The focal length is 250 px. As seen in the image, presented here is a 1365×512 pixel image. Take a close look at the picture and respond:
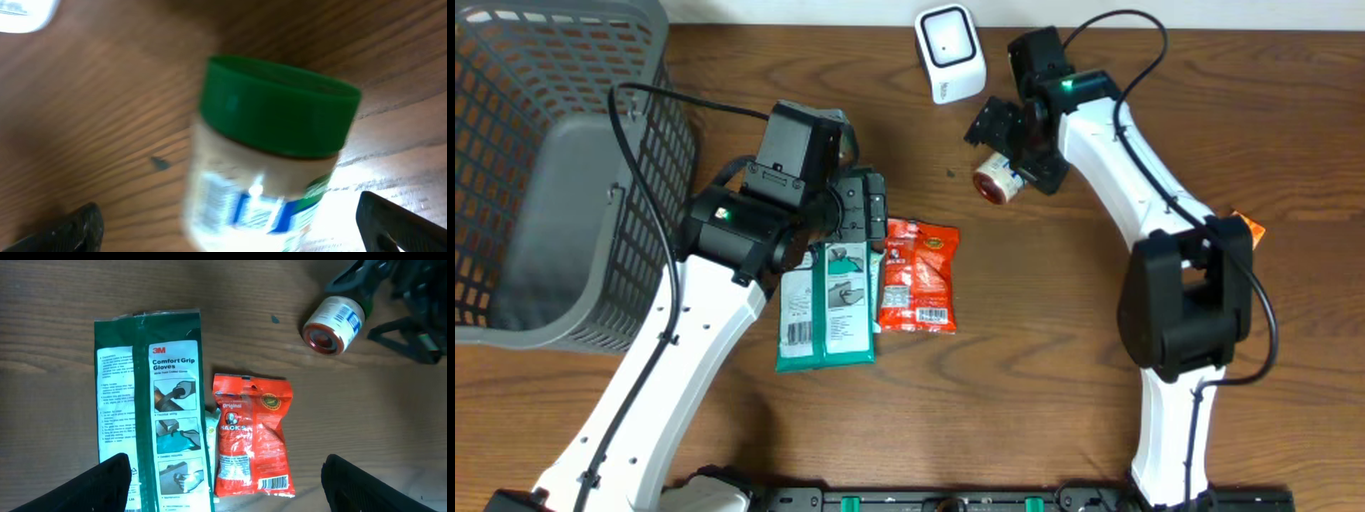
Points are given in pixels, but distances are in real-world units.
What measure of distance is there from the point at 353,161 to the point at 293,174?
0.252 ft

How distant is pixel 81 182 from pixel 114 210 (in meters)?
0.038

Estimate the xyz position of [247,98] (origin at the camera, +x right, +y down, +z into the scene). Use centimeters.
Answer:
(0.8, -1.0, 8.7)

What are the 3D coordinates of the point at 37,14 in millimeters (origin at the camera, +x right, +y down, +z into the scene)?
(-119, -71, 160)

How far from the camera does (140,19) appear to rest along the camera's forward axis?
0.153 metres

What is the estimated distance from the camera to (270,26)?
134 millimetres

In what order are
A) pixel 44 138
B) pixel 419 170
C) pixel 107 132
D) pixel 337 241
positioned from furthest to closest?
1. pixel 44 138
2. pixel 107 132
3. pixel 337 241
4. pixel 419 170

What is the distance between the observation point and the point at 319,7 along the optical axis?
0.125 m

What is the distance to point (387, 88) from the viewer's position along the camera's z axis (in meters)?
0.128

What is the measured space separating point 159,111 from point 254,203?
10.3 cm

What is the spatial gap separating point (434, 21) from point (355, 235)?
0.126 meters

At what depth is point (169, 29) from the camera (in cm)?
15.0

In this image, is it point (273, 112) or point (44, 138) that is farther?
point (44, 138)

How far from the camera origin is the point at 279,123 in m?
0.085

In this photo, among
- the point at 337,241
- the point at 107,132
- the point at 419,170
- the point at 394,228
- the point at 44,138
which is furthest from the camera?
the point at 44,138

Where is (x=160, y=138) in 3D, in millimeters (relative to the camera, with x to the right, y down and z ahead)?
(-44, 9, 176)

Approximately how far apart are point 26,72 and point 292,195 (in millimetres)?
214

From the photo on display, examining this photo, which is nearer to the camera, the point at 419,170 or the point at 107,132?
the point at 419,170

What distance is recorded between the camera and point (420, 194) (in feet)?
0.457

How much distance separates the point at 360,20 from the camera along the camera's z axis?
12.2 cm

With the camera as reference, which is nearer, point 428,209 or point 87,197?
point 428,209

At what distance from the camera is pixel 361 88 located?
13.1cm

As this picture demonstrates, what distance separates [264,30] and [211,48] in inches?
1.26
